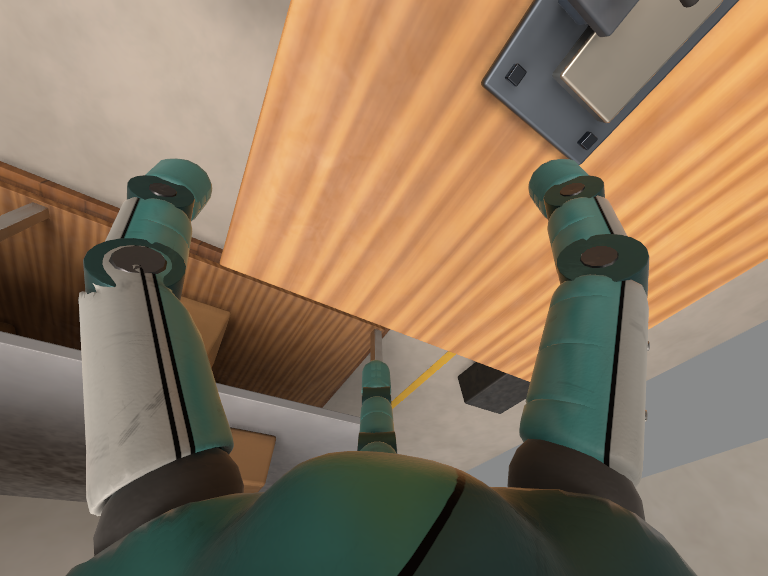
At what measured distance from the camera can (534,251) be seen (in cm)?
47.7

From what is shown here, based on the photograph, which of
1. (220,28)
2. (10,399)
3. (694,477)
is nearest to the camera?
(220,28)

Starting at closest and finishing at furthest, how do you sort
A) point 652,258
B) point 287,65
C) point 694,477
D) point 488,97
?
point 287,65, point 488,97, point 652,258, point 694,477

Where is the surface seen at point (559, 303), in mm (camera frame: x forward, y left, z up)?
(68, -42, -4)

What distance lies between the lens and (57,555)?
203.6cm

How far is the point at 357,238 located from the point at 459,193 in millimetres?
169

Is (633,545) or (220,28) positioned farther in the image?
(220,28)

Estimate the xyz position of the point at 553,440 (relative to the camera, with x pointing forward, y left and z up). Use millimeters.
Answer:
(49, -30, -27)

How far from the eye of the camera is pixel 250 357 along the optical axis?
5.636 ft

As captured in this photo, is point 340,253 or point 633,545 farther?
point 340,253

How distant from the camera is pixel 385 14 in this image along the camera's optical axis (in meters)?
0.286

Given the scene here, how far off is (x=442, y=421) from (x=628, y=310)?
279.7 cm

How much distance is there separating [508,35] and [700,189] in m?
0.381

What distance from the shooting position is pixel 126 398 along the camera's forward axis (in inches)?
1.87

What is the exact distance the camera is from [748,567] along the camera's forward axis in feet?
9.475

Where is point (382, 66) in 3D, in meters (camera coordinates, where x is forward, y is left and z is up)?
(0.313, 0.002, 0.248)

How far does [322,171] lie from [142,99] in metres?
1.056

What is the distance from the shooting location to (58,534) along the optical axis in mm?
2099

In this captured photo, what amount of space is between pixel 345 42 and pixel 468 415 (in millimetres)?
2710

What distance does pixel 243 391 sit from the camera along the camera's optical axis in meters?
0.979

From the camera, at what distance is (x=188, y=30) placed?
2.793 ft

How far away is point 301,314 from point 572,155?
137.0cm

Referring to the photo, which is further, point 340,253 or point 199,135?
point 199,135
